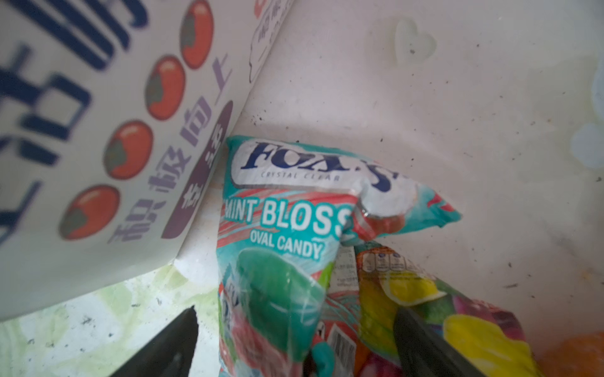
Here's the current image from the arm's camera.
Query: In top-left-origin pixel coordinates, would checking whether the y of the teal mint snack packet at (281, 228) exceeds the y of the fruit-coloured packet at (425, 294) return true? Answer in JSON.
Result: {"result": "no"}
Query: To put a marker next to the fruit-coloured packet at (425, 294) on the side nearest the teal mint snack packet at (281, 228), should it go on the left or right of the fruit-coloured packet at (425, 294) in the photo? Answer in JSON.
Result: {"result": "left"}
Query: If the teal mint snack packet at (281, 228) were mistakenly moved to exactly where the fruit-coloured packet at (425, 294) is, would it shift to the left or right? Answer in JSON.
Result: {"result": "right"}
